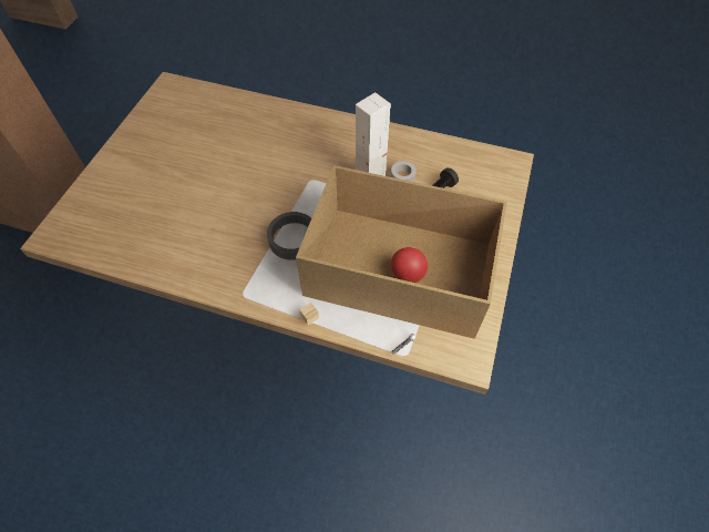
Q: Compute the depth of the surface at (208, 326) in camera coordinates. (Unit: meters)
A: approximately 1.71 metres
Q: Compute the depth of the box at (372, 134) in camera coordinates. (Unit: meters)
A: approximately 0.91 metres
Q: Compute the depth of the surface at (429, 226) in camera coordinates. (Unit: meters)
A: approximately 0.98 metres
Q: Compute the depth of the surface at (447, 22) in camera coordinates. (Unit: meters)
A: approximately 2.61 metres
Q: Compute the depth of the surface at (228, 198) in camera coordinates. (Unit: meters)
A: approximately 1.04 metres
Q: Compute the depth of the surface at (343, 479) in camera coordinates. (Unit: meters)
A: approximately 1.46 metres
